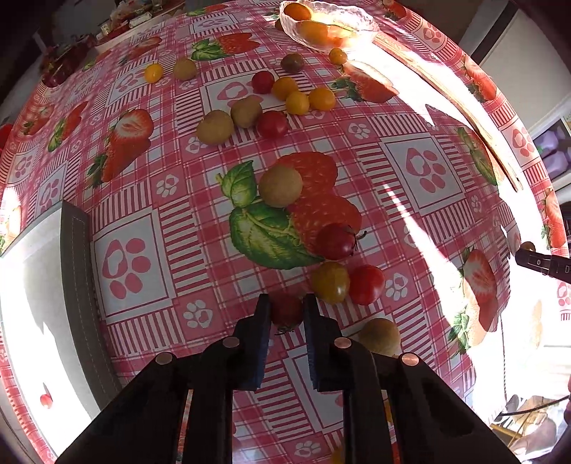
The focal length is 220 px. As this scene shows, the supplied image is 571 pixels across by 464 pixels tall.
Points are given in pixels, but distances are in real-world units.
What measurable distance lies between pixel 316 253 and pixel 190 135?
0.133m

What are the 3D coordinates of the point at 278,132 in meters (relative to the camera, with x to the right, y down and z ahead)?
(-0.006, -0.077, 0.138)

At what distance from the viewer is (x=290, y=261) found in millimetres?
132

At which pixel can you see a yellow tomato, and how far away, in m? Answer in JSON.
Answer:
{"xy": [331, 282], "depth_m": 0.118}

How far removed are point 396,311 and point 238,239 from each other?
0.371 ft

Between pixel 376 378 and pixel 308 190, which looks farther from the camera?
pixel 308 190

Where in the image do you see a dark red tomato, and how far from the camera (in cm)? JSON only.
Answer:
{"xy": [335, 241], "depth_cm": 12.1}

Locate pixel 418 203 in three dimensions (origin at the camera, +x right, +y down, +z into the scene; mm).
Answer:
(101, -31, 147)

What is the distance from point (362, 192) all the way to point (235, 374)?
13.3 centimetres

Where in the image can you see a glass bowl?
(360, 21)

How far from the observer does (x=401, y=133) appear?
161mm

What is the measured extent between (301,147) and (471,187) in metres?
0.172

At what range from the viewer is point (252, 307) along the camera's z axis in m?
0.126

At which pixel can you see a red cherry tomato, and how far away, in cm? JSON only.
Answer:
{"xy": [285, 311], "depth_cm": 11.5}

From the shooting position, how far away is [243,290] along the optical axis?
0.127m

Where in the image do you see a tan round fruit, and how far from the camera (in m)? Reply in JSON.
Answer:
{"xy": [280, 186], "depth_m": 0.121}

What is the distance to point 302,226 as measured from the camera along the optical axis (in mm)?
137

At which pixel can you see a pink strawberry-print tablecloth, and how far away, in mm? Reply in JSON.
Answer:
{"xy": [135, 221], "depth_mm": 132}

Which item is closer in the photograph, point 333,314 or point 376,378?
point 376,378

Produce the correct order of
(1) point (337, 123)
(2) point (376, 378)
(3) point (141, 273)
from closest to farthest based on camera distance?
(2) point (376, 378), (3) point (141, 273), (1) point (337, 123)

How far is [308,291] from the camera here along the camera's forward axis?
129mm

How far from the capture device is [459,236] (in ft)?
0.470

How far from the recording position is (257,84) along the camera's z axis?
151 mm
